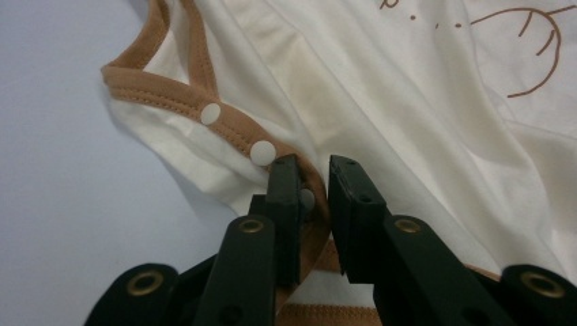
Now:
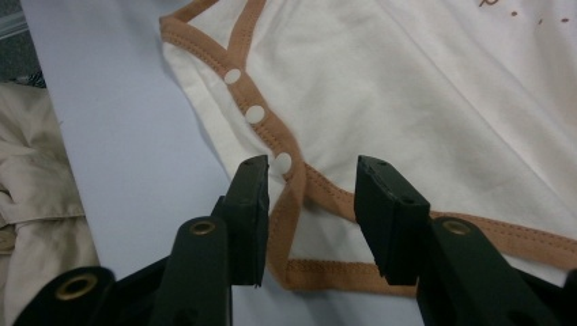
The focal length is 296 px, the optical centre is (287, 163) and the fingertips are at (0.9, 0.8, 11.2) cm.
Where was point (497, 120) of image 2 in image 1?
[399, 139]
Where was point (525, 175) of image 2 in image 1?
[427, 202]
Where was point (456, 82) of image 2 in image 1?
[359, 98]
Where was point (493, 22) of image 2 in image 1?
[394, 26]
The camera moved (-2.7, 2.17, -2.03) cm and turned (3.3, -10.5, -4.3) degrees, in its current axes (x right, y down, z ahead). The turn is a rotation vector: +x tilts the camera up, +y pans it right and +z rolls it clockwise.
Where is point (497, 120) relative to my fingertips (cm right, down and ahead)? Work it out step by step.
In image 1: (399, 139)
Lens distortion: small
Without the rotation = (399, 139) rotated by (-3.3, 10.5, 4.3) degrees = (467, 166)
Disparity in y = 166 - 120 = 46 px
Pixels from centre = 166 - 163 = 3 px
Depth = (focal length * move down - pixels from centre * move ahead) / disparity = (296 * 2.17 - 3 * (-2.03)) / 46 = (642.32 - (-6.09)) / 46 = 648.41 / 46 = 14.1 cm
Right of the camera = (x - centre x) * depth / focal length = (497 - 287) * 14.1 / 296 = 10.0 cm
Down from the camera = (y - centre y) * depth / focal length = (120 - 163) * 14.1 / 296 = -2.0 cm
From the fingertips = (right, down, depth) - fingertips = (10.0, -2.0, 14.1) - (0.9, 0.8, 11.2) = (9.1, -2.8, 2.9) cm
If I closed now, would that point be between the fingertips? no
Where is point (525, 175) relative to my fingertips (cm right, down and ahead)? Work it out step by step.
In image 1: (427, 202)
Lens distortion: small
Without the rotation = (427, 202) rotated by (-3.3, 10.5, 4.3) degrees = (498, 239)
Disparity in y = 239 - 175 = 64 px
Pixels from centre = 239 - 163 = 76 px
Depth = (focal length * move down - pixels from centre * move ahead) / disparity = (296 * 2.17 - 76 * (-2.03)) / 64 = (642.32 - (-154.28)) / 64 = 796.6 / 64 = 12.4 cm
Right of the camera = (x - centre x) * depth / focal length = (525 - 287) * 12.4 / 296 = 10.0 cm
Down from the camera = (y - centre y) * depth / focal length = (175 - 163) * 12.4 / 296 = 0.5 cm
From the fingertips = (right, down, depth) - fingertips = (10.0, 0.5, 12.4) - (0.9, 0.8, 11.2) = (9.1, -0.3, 1.2) cm
If I closed now, would that point be between the fingertips? no
